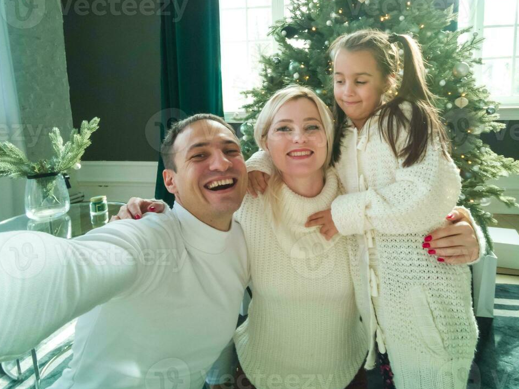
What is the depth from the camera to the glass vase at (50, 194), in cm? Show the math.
Edges: (47, 173), (47, 221)
Physical size across the line of sight: about 21.2 cm
Size in pixels = 221 - 173 = 48 px
Focal length: about 360 px
Depth = focal length * physical size / size in pixels = 360 * 21.2 / 48 = 159.0 cm
